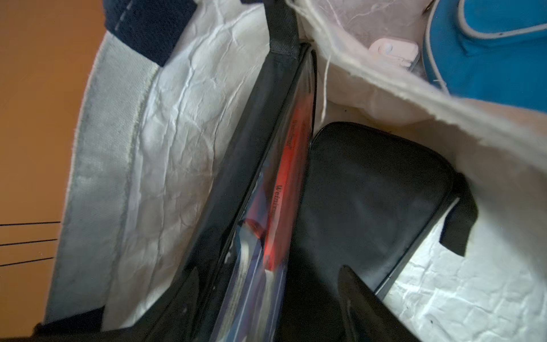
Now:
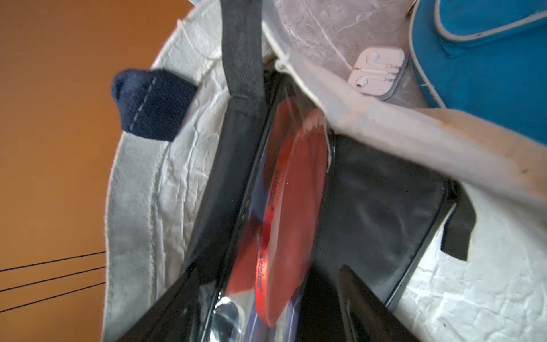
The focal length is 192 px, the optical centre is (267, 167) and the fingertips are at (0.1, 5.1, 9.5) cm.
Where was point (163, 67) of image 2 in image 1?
out of view
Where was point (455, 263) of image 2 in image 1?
[450, 260]
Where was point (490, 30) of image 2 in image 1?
[513, 30]
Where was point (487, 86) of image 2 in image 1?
[499, 88]
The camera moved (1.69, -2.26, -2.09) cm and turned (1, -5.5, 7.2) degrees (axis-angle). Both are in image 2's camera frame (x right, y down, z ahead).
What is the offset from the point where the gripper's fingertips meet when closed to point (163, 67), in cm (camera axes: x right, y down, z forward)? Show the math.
Match in image 1: out of view, so can't triangulate
Depth by eye ≈ 9.5 cm
Right of the camera ≈ -5.2 cm
Down from the camera ≈ -4.6 cm
From the fingertips = (right, down, depth) - fingertips = (-5.2, -4.6, 9.5) - (0.1, 5.1, 9.5) = (-5.3, -9.7, 0.0) cm
Would the fingertips close on that exact spot? no
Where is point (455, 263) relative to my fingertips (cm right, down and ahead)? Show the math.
Match in image 1: (450, 260)
Lens distortion: small
Without the rotation = (450, 260) rotated by (-1, 5.5, -7.2) degrees = (503, 247)
Parallax in x = 503 - 455 = 48 px
Pixels from centre = 503 - 267 = 236 px
Depth = (focal length × move right - pixels from centre × move ahead) / parallax = (192 × 1.69 - 236 × (-2.09)) / 48 = (324.48 - (-493.24)) / 48 = 817.72 / 48 = 17.0 cm
Right of the camera ≈ 16.7 cm
Down from the camera ≈ 8.0 cm
From the fingertips = (right, down, depth) - fingertips = (16.7, 8.0, 17.0) - (0.1, 5.1, 9.5) = (16.6, 2.9, 7.5) cm
Would the fingertips close on that exact spot? no
